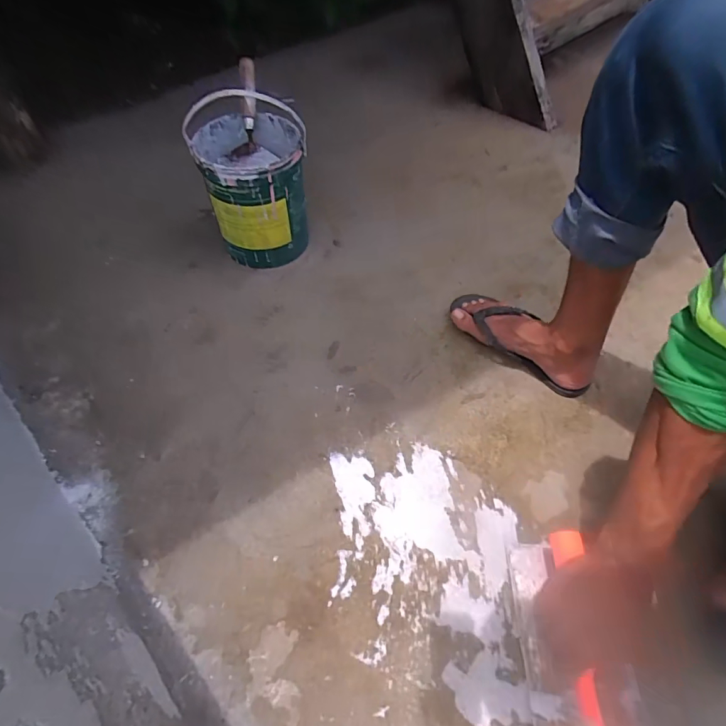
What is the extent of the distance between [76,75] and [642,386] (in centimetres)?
152.9

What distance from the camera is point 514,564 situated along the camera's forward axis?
0.54 meters

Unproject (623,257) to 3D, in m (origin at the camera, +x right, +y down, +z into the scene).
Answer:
(0.290, -0.118, 0.489)

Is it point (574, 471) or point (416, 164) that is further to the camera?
point (416, 164)

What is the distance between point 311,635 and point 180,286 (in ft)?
1.90

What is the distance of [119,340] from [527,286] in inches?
27.81

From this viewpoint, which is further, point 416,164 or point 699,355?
point 416,164

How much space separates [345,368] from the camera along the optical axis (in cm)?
70.3

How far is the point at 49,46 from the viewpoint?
3.637 ft

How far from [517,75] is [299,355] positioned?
35.07 inches

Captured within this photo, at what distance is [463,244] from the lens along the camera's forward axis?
0.90 meters

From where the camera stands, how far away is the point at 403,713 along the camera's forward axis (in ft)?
1.50

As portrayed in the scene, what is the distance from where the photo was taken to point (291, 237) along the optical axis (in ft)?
2.54

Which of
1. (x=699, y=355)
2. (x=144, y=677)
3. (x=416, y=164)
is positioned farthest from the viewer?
(x=416, y=164)

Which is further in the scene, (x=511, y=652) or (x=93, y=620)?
(x=511, y=652)

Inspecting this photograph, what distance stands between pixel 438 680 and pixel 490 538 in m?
0.17

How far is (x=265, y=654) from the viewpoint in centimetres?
48.3

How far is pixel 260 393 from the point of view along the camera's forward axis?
0.67m

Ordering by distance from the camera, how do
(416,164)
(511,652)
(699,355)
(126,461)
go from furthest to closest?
(416,164) > (126,461) > (511,652) > (699,355)

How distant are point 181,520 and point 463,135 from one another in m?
1.00

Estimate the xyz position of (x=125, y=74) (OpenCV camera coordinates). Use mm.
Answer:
(-632, -769, 1172)

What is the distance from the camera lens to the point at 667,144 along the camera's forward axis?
369 millimetres

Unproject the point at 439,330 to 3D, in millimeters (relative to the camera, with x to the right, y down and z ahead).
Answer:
(129, -55, 746)
